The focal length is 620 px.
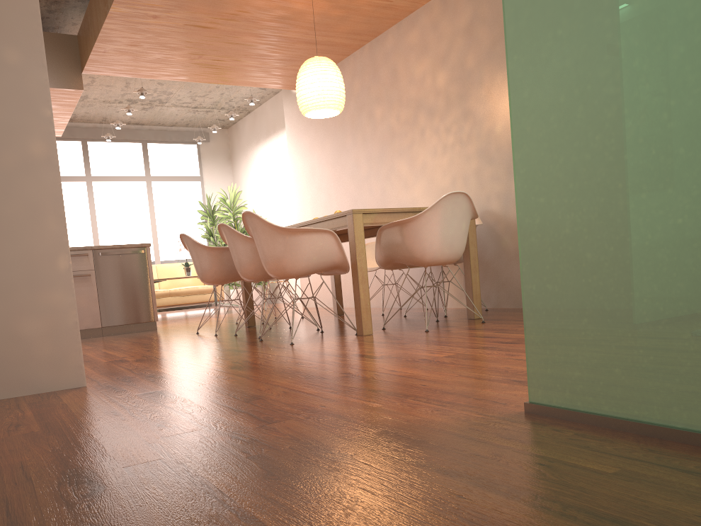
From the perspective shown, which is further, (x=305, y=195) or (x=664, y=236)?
(x=305, y=195)

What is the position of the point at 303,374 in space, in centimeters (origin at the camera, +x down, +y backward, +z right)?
(47, -263, -20)

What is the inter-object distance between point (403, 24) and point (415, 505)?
5.90 meters

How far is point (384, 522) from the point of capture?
982 mm

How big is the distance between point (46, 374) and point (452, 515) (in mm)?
2325

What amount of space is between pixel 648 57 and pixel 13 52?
2.57 meters

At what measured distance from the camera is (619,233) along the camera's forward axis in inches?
54.5

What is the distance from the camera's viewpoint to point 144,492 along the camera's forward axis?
124cm

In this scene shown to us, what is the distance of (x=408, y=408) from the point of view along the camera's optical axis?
5.89 ft

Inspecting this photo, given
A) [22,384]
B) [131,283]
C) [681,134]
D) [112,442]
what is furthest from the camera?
[131,283]

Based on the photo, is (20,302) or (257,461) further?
(20,302)

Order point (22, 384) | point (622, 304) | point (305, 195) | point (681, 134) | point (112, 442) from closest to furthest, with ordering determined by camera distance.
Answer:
point (681, 134) → point (622, 304) → point (112, 442) → point (22, 384) → point (305, 195)

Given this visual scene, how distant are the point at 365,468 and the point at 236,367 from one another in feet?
6.03

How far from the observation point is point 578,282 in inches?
58.4

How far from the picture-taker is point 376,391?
2.10 meters

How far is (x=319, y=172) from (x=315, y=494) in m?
6.95

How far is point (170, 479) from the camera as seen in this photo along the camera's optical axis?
1.31 meters

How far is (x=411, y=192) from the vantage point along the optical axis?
6.32m

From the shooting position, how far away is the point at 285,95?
8580 mm

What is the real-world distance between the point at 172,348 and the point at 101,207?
767 centimetres

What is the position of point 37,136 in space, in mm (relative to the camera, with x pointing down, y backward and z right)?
(-553, -2804, -1376)

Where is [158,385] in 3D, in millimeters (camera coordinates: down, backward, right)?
(529, -2660, -829)

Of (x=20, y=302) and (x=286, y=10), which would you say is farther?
(x=286, y=10)
